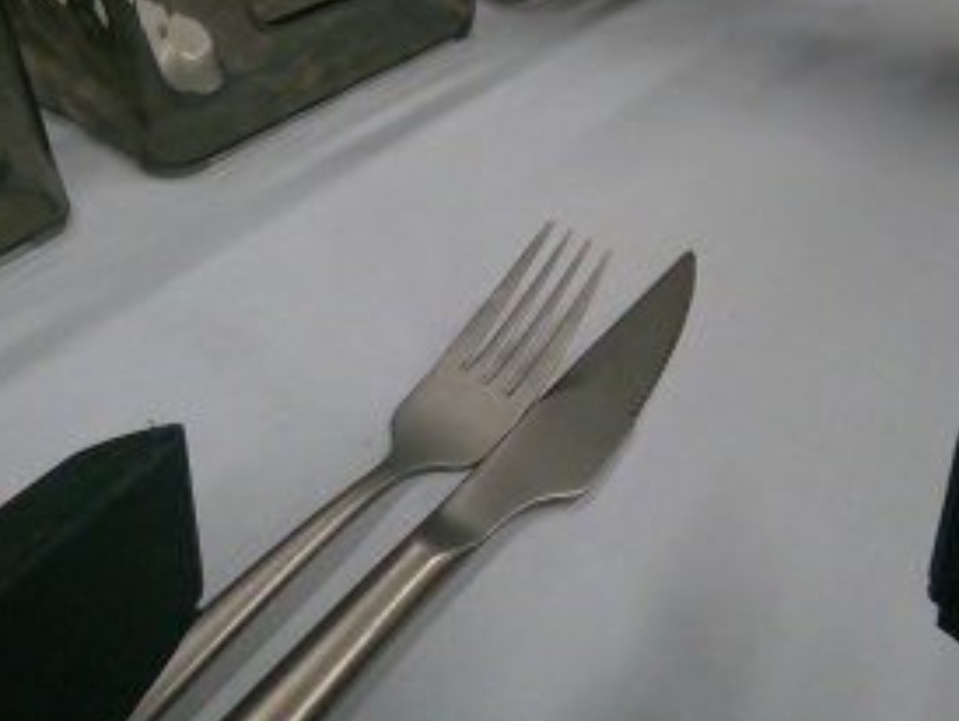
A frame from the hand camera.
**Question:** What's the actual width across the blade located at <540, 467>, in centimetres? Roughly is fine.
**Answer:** 2 cm.

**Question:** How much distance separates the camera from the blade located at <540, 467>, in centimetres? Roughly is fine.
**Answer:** 16 cm.

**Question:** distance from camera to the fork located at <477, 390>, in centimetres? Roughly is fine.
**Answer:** 17 cm.

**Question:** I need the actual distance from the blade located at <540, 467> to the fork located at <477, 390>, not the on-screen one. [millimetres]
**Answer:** 25 mm.

